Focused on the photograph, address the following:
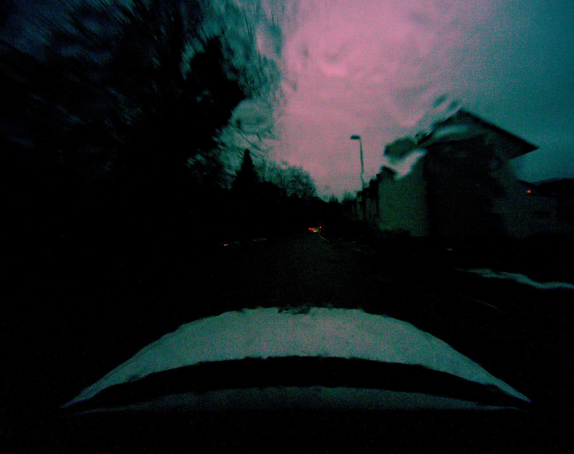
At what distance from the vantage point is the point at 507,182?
1700cm

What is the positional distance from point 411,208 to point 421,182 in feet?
7.50

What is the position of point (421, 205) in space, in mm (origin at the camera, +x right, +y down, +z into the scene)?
(10915, -1642, 17899)

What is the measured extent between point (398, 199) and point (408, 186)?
138 cm

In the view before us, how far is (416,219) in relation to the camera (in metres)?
17.9

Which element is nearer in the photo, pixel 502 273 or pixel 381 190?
pixel 502 273

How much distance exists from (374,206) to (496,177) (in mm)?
9299

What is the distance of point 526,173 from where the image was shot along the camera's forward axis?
659 inches

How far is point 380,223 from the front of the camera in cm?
1834

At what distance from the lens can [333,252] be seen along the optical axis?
489 inches

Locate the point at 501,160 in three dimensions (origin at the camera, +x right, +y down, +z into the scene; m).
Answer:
(16.75, -5.16, 17.12)

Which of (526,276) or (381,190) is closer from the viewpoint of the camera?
(526,276)

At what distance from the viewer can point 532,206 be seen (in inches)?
656

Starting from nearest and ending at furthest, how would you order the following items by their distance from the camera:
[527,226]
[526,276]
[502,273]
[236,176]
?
[526,276], [502,273], [236,176], [527,226]

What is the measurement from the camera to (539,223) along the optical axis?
54.3ft

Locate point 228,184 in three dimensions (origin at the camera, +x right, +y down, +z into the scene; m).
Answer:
(-4.19, -2.77, 14.48)

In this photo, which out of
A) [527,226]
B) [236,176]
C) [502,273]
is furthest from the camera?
[527,226]

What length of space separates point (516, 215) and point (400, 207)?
27.9 ft

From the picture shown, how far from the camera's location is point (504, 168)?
17.1 meters

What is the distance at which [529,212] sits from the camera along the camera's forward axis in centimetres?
1671

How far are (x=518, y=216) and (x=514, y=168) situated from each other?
12.4 feet

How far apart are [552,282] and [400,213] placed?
14.1 m
